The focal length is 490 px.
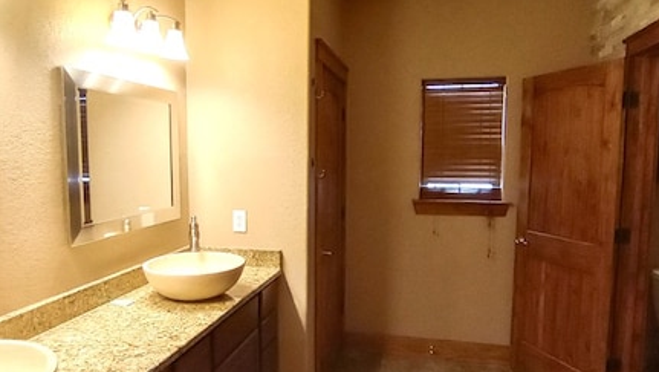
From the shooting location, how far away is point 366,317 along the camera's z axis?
3.69 meters

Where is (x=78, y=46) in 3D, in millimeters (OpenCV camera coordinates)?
(-974, -538, 1853)

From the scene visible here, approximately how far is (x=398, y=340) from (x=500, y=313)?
764mm

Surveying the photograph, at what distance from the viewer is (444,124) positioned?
11.6ft

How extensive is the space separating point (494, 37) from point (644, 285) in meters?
1.81

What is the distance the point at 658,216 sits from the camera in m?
3.42

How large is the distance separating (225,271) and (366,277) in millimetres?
1875

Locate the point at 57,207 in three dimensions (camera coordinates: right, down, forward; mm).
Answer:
(-1004, 79, 1740)

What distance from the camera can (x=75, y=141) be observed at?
5.94 feet

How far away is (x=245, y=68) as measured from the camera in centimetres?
260

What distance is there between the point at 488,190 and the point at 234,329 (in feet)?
7.25

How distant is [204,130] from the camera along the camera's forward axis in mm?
2662

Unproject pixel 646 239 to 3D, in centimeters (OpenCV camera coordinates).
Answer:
(168, 29, 267)

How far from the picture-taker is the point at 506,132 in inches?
136

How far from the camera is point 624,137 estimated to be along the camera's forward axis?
2649 millimetres

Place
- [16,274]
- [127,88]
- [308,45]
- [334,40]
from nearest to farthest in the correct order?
[16,274]
[127,88]
[308,45]
[334,40]

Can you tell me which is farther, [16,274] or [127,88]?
[127,88]

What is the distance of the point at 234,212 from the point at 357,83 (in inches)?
58.5

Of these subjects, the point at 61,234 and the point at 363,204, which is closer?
the point at 61,234

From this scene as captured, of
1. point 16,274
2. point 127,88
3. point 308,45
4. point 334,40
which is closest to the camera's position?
point 16,274

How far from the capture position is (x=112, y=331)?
1648 mm

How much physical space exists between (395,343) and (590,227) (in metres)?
1.61

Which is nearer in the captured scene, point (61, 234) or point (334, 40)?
point (61, 234)
